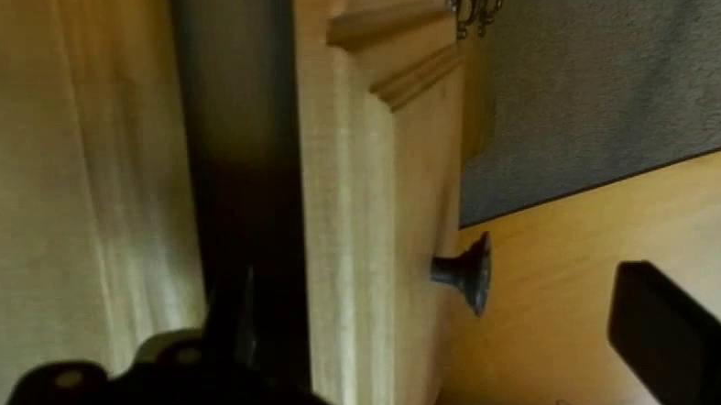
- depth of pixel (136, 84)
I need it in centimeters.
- The camera is separated from pixel (136, 84) by 14.8 cm.
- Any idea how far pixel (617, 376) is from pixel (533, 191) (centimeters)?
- The distance separating pixel (617, 376) and pixel (533, 191) is roughly 40.1 cm.
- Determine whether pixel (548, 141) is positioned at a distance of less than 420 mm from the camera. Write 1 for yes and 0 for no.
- 0
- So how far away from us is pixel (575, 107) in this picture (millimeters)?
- In camera coordinates, pixel (575, 107) has a depth of 841 mm.
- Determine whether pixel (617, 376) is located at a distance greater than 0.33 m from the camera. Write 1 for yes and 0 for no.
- 1
